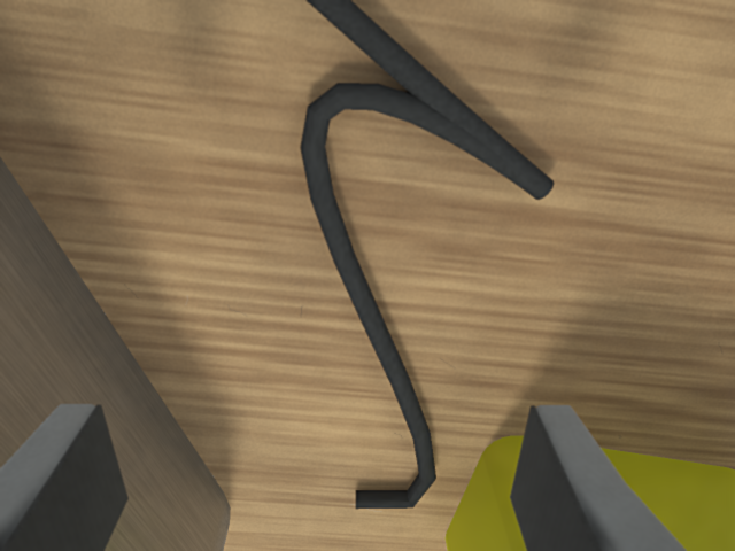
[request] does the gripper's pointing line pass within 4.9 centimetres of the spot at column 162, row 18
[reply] no
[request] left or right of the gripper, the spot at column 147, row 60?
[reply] left
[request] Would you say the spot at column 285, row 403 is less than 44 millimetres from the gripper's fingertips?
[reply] no
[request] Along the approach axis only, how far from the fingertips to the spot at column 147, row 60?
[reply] 7.0 centimetres
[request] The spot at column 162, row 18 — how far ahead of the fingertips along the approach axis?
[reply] 7.0 centimetres
